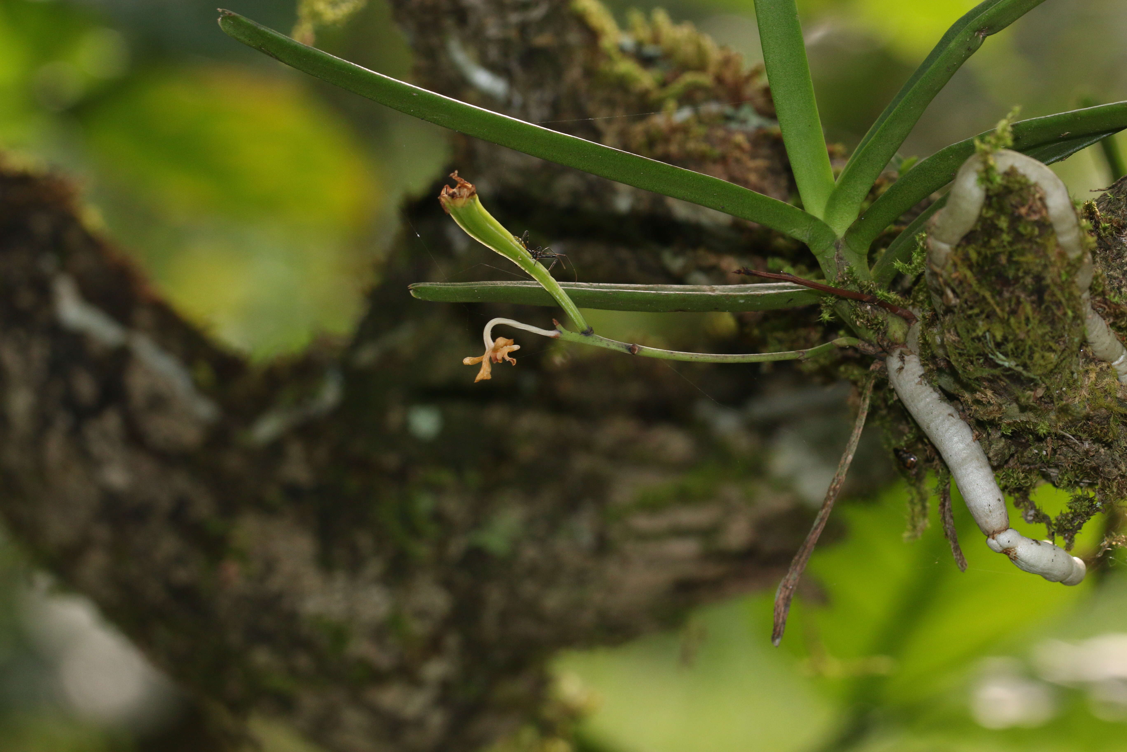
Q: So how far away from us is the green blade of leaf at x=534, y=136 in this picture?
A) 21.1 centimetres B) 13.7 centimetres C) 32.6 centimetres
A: B)
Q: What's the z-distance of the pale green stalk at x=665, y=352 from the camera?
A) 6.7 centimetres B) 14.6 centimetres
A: B)
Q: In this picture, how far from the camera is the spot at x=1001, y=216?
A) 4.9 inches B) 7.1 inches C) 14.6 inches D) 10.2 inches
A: A)
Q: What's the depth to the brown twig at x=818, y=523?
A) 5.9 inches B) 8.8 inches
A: A)
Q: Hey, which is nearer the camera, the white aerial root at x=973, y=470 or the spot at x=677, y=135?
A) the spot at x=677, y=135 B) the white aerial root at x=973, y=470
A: B)
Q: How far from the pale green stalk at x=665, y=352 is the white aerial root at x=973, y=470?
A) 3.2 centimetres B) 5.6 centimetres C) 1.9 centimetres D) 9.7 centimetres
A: B)
